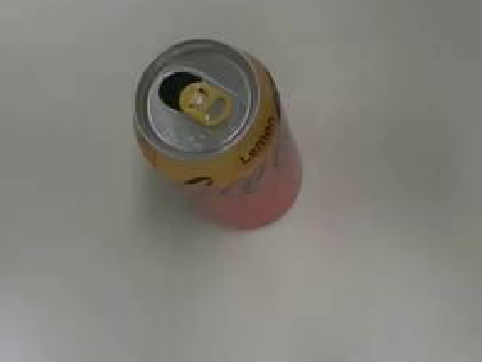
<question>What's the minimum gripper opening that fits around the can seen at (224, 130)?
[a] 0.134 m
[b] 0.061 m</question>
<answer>b</answer>
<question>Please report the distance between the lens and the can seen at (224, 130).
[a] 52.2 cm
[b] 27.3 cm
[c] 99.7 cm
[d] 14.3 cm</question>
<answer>b</answer>
